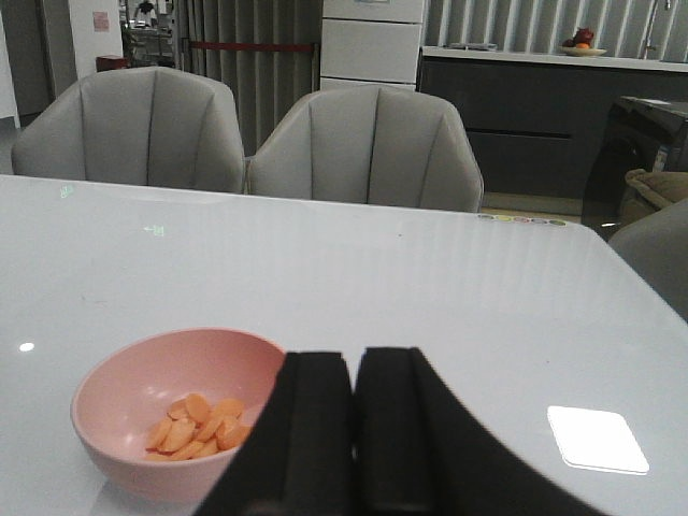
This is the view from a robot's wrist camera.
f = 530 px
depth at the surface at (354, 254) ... 69.1cm
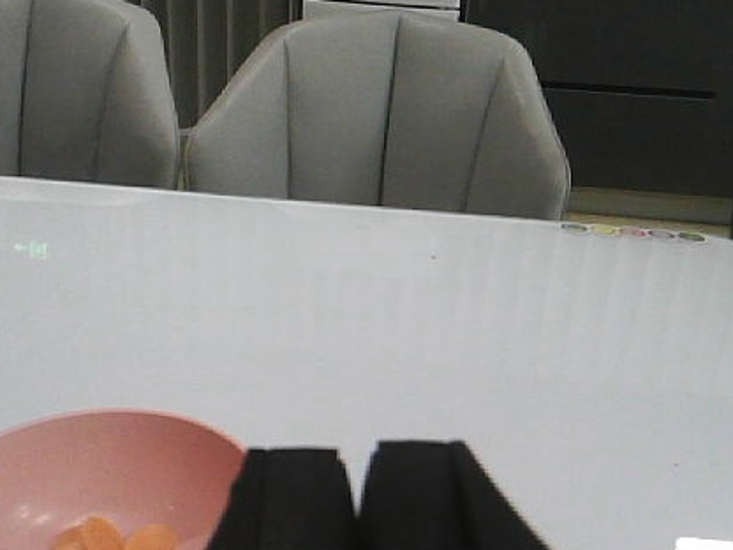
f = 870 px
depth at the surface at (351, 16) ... 118.3cm
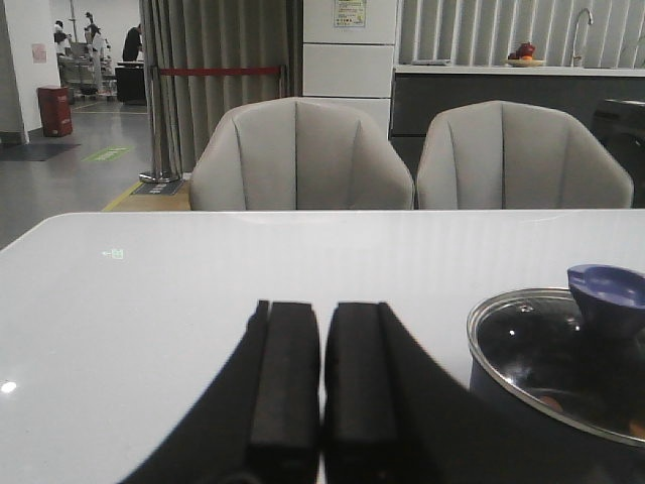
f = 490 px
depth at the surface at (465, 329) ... 51.4cm
